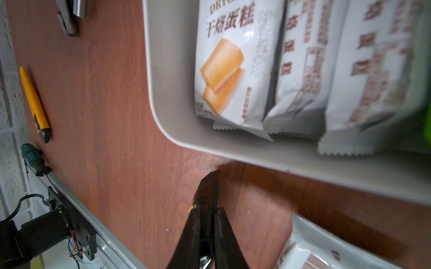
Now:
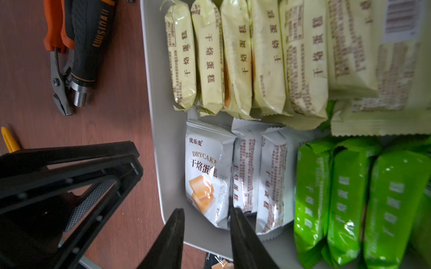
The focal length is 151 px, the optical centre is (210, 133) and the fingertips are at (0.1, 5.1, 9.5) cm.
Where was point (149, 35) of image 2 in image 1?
out of view
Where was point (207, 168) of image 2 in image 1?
[234, 16]
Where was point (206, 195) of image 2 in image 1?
[228, 75]
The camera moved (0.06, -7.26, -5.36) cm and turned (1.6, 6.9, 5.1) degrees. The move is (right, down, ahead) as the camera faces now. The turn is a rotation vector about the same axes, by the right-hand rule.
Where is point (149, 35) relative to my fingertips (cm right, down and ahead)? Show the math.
In image 1: out of view, so can't triangulate
Estimated depth ≈ 10.8 cm
Right of the camera ≈ -4.3 cm
Down from the camera ≈ -6.5 cm
Offset = (right, down, depth) - fingertips = (-4.3, -6.5, 10.8) - (0.1, 5.1, 9.5) = (-4.4, -11.6, 1.3) cm
Between the fingers? no
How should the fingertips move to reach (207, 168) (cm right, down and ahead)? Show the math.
In image 1: (234, 16)
Lens distortion: small
With the camera's turn undone = (234, 16) rotated by (-1.6, -6.9, -5.1) degrees = (205, 23)
Shift in y = 23 - 168 = -145 px
Pixels from centre = 23 - 133 = -110 px
Depth = (focal length · move down - pixels from centre · move ahead) / shift = (151 · (-7.26) - (-110) · (-5.36)) / (-145) = (-1096.26 - 589.6) / (-145) = -1685.86 / (-145) = 11.6 cm
Right of the camera ≈ -0.2 cm
Down from the camera ≈ 2.5 cm
Offset = (right, down, depth) - fingertips = (-0.2, 2.5, 11.6) - (0.1, 5.1, 9.5) = (-0.3, -2.6, 2.1) cm
Between the fingers? no
